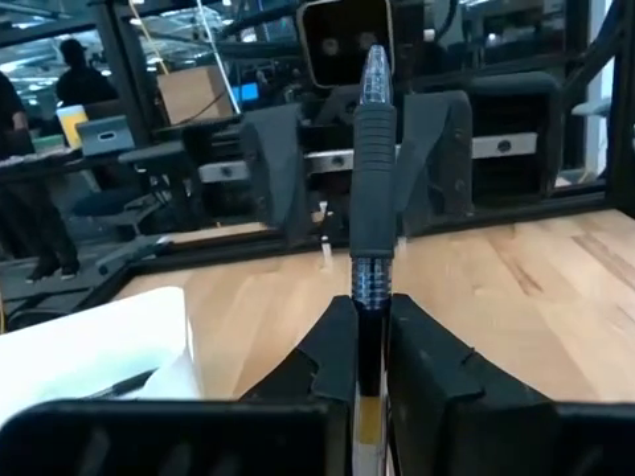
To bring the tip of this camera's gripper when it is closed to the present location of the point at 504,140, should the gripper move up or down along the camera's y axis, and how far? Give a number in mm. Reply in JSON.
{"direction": "up", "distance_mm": 66}

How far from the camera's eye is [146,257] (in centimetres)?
69.9

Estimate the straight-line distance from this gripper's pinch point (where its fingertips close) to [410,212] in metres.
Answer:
0.049

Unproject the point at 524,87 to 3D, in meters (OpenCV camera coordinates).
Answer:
(0.092, -0.067, 0.187)

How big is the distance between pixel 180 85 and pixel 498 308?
3.576 ft

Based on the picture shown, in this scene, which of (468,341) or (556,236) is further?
(556,236)

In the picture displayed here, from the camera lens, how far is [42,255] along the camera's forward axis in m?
3.074

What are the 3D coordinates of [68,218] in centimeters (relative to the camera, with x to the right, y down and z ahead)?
(-182.9, -14.0, 319.2)

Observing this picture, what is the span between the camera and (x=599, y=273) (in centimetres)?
44.0

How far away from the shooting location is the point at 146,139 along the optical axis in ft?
3.631

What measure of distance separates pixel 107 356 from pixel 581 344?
41.8cm

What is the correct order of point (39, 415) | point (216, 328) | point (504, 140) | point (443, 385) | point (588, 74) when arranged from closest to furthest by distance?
point (39, 415) < point (443, 385) < point (504, 140) < point (216, 328) < point (588, 74)

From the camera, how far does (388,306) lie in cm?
9.5

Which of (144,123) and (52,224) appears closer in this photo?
(144,123)

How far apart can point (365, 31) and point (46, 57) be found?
3.614 meters

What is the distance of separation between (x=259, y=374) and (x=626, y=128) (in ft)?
1.788

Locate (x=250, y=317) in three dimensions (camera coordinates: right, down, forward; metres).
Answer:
(-0.076, 0.091, 0.491)

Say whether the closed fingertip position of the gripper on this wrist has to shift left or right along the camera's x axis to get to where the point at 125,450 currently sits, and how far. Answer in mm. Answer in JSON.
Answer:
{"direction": "left", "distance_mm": 30}

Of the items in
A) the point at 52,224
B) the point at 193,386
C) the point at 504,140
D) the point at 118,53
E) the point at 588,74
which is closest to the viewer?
the point at 504,140

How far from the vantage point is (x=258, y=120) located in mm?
202

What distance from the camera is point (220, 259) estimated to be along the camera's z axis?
663 millimetres

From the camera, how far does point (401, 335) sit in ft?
0.267

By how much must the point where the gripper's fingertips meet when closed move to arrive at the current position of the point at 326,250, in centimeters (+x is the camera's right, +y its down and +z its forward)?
(-0.1, -0.2, 50.4)

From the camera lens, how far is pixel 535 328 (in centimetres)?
37.5

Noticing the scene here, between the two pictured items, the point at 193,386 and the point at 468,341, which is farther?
the point at 468,341

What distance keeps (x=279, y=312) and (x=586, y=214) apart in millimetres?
443

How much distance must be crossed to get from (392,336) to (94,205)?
10.926 feet
